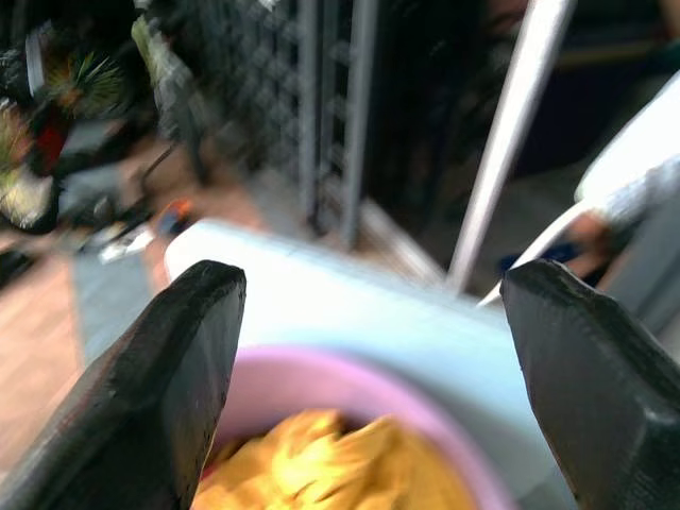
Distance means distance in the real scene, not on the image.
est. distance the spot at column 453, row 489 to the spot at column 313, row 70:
917 millimeters
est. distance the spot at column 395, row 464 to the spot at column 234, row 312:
221 millimeters
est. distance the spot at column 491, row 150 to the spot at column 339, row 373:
663 millimeters
